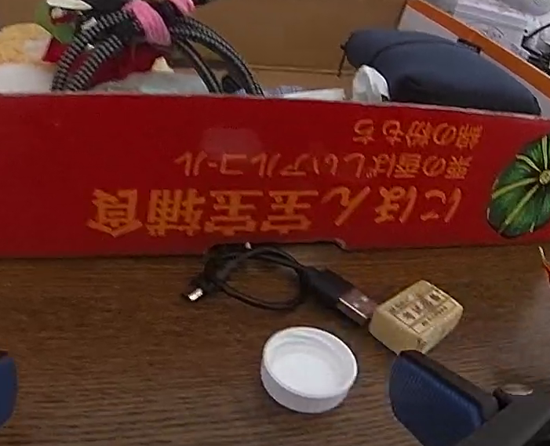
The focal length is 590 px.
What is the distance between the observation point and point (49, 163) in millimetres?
187

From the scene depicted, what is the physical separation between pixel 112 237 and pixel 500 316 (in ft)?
0.53

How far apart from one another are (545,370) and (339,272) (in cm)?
9.5

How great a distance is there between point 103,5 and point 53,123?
0.233 feet

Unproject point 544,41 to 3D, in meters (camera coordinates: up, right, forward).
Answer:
(0.235, 0.361, 0.691)

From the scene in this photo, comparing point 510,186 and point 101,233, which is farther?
point 510,186

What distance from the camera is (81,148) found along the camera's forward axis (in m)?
0.19

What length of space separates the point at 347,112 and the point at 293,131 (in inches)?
0.82

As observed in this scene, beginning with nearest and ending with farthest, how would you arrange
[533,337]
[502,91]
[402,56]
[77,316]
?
[77,316] → [533,337] → [502,91] → [402,56]

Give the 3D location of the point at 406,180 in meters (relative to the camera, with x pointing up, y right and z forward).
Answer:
(0.017, 0.054, 0.233)

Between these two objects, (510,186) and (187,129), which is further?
(510,186)

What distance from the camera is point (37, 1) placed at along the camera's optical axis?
354 mm

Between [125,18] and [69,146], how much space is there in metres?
0.06

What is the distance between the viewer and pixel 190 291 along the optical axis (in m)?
0.21

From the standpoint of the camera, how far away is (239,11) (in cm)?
39.9

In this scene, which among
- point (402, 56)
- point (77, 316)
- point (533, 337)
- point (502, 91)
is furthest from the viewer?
point (402, 56)

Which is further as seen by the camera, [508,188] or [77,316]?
[508,188]

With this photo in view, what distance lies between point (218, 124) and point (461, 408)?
0.12m

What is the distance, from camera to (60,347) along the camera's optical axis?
7.08 inches

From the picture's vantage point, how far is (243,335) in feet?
0.66

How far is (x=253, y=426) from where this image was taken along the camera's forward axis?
6.65 inches

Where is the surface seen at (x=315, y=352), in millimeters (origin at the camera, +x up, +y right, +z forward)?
(-41, 13, 186)

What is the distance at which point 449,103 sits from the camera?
24.2 cm
